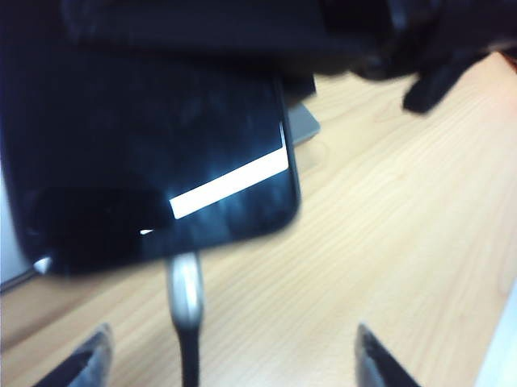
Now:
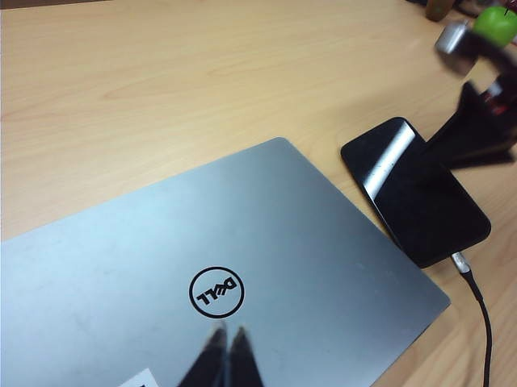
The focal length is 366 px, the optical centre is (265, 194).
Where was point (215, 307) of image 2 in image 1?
out of view
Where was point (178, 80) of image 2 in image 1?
out of view
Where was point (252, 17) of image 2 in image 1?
out of view
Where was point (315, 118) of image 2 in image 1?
out of view
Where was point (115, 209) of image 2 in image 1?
out of view
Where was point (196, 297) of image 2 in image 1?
out of view
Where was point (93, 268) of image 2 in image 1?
out of view
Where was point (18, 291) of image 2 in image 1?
out of view
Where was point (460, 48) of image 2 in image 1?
out of view
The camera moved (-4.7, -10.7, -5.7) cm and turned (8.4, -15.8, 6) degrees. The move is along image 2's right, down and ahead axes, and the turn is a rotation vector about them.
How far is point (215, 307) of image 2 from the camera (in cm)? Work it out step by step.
Same point in image 1: out of view, so can't triangulate
Estimated depth ≈ 26.1 cm
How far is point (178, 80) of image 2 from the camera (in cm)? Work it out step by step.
Same point in image 1: out of view, so can't triangulate
Estimated depth ≈ 46.3 cm
